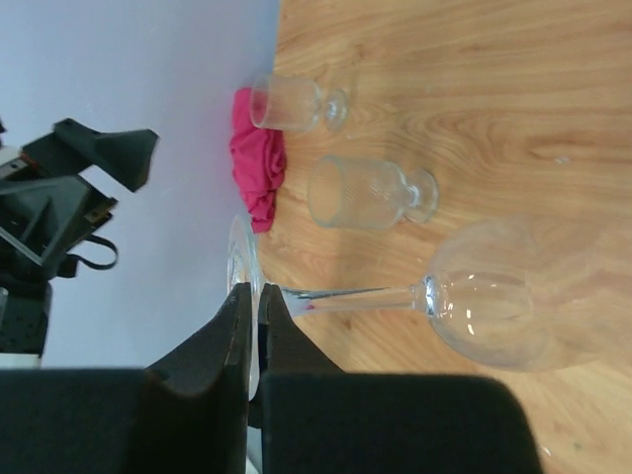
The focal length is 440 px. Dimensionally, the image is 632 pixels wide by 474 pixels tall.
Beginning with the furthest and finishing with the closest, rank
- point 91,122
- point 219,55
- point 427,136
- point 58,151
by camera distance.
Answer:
point 219,55
point 91,122
point 427,136
point 58,151

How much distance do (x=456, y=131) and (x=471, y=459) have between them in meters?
0.423

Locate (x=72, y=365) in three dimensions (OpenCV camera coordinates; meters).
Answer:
(-0.480, 0.254, 0.813)

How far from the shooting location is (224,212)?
2.904 feet

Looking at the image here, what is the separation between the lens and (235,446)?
6.0cm

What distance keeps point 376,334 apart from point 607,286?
0.876 ft

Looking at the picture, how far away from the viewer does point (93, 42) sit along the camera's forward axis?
0.696 meters

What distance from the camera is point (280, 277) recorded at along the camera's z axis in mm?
774

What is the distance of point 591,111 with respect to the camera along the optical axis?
315 mm

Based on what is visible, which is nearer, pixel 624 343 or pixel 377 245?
pixel 624 343

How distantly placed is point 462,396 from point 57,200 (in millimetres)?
346

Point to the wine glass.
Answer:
(499, 299)

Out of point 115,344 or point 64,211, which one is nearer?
point 64,211

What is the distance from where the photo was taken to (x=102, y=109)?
0.728 metres

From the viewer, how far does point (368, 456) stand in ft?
0.099

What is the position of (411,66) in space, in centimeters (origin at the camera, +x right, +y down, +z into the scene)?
(10.0, -18.2, 47.3)

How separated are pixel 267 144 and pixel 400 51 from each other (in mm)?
322

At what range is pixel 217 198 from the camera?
2.850 ft
